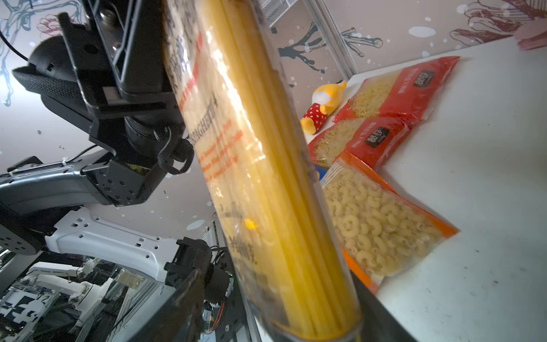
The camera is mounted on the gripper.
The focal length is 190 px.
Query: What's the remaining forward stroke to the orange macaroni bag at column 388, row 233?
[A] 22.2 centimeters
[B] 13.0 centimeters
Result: B
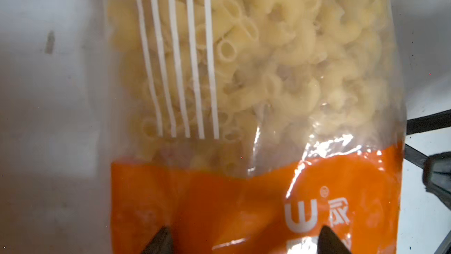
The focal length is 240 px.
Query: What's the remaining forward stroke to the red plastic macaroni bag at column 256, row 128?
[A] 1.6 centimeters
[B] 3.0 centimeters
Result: A
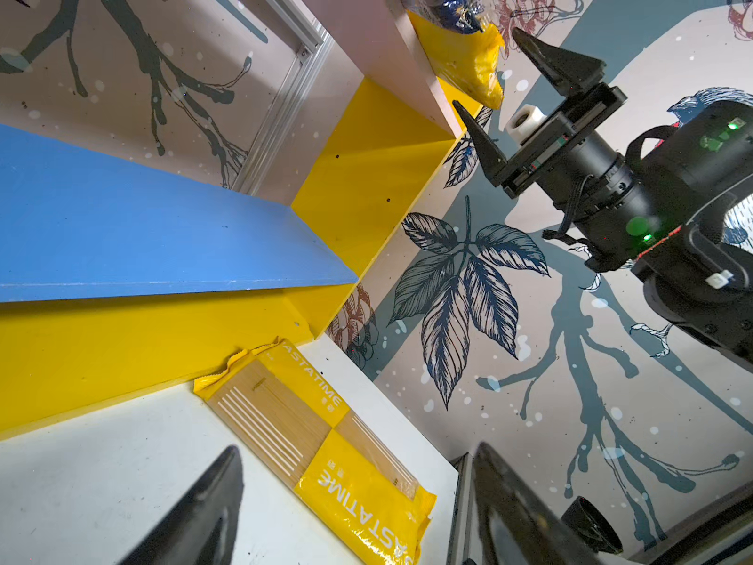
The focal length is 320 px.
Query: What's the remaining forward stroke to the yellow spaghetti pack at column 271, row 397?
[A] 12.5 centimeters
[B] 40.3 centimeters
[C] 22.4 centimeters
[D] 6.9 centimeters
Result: C
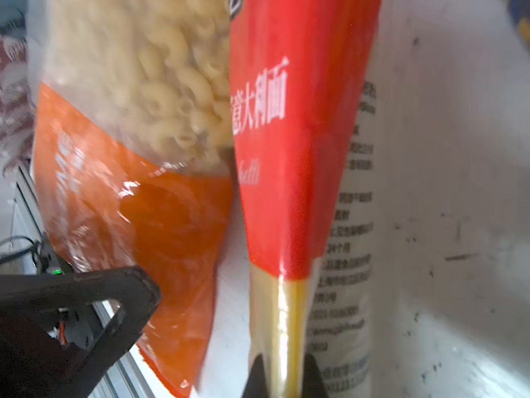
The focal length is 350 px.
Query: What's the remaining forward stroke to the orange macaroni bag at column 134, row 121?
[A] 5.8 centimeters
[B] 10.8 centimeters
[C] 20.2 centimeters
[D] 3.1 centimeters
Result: B
